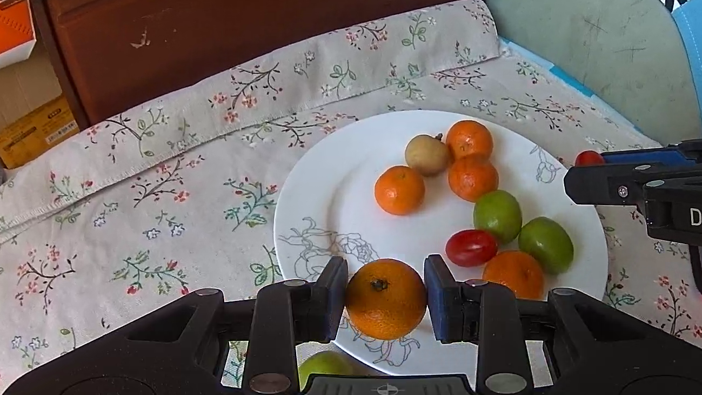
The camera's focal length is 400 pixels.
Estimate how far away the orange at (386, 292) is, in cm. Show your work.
Real span ≈ 3.0 cm
Opposite edges: (386, 258), (386, 340)
Span in pixels = 340 − 258 = 82 px
Depth = focal length × real span / span in pixels = 400 × 3.0 / 82 = 14.6 cm
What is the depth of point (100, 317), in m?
0.179
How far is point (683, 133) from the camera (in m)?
0.321
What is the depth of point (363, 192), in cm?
25.9
